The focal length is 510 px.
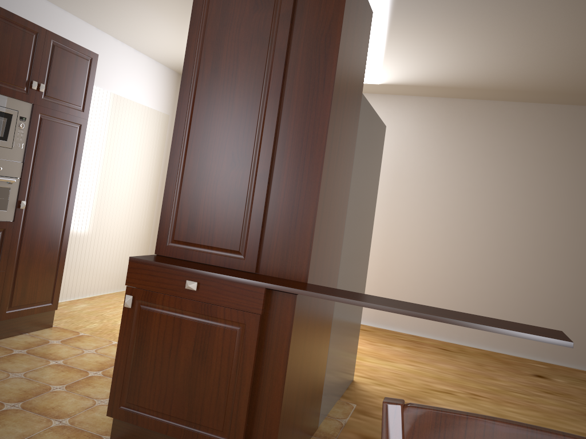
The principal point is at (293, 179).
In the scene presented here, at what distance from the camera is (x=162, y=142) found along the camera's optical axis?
567 centimetres

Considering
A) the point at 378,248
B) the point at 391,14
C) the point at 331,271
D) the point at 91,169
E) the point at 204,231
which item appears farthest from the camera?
the point at 378,248

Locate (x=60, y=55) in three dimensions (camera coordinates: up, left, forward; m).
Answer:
(0.84, 1.57, 3.42)

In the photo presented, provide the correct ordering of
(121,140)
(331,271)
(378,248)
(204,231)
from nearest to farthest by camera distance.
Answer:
(204,231)
(331,271)
(121,140)
(378,248)

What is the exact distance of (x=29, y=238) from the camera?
3346 mm

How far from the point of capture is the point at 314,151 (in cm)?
213

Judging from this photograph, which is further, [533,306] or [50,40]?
[533,306]

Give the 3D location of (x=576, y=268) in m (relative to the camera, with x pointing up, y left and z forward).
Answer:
(-0.84, -2.65, 4.73)

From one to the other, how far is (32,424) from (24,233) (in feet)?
4.74

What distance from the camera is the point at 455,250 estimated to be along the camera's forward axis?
5088 millimetres

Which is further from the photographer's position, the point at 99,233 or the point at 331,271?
the point at 99,233

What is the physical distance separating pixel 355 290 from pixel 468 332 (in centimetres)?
241

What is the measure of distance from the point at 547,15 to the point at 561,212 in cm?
244

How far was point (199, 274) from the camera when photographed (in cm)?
203

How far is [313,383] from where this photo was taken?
7.79 ft

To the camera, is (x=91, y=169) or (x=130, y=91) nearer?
(x=91, y=169)

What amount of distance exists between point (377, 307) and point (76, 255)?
361cm

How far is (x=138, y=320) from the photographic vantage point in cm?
211

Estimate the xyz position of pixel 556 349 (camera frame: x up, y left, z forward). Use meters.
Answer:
(-1.59, -2.46, 4.72)

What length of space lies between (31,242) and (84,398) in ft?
4.15

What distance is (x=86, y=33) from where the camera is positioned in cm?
440

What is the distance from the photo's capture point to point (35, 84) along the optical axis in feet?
10.6

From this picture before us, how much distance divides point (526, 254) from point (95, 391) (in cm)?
399
